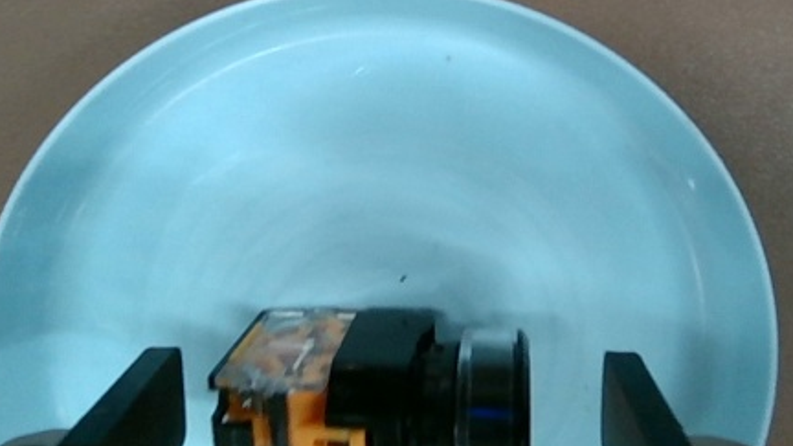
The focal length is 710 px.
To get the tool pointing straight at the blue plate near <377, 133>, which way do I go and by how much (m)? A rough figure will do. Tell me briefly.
Roughly 0.00 m left and 0.06 m up.

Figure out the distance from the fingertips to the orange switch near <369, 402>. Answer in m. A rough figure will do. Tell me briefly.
Distance is 0.02 m.

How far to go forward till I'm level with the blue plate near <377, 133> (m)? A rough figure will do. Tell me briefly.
0.01 m from the fingertips.

